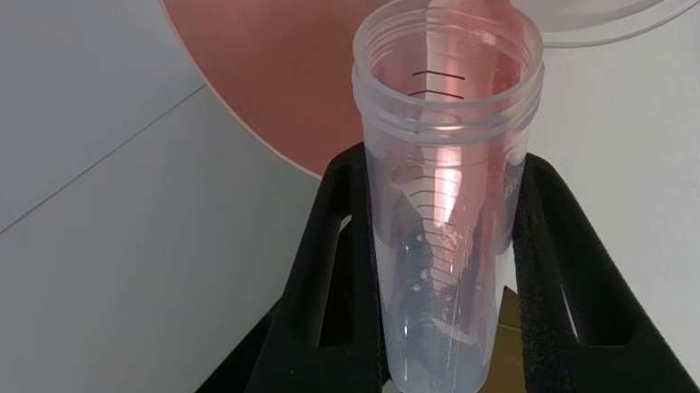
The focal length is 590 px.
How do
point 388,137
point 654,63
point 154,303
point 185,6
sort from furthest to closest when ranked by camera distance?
point 154,303, point 185,6, point 654,63, point 388,137

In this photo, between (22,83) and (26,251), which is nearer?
(22,83)

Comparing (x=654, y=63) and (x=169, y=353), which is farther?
(x=169, y=353)

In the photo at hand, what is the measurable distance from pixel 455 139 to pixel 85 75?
30.6cm

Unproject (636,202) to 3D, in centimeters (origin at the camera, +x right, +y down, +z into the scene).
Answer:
(13.4, 0.3, 26.4)

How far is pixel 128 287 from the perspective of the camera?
0.502 metres

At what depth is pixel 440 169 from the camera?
0.335ft

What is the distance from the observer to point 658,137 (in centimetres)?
23.6

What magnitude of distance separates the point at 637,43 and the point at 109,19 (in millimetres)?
276

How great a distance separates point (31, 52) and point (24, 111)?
36 mm

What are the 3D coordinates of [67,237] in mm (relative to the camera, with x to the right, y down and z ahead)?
(-190, 28, 411)

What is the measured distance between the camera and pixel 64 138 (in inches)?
14.20

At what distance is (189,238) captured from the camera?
543 millimetres

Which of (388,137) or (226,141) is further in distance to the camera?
(226,141)

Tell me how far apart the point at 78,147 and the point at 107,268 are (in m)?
0.126

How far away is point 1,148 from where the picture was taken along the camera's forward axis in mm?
329

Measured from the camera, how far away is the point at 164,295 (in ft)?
1.828

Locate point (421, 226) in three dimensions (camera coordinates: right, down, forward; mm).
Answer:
(14, 6, 111)

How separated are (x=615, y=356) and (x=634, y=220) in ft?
0.733

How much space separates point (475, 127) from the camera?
96 millimetres

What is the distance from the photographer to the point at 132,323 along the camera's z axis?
0.537m

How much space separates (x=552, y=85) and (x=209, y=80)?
0.156 meters

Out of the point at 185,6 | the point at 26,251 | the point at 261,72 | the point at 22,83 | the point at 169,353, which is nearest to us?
the point at 185,6
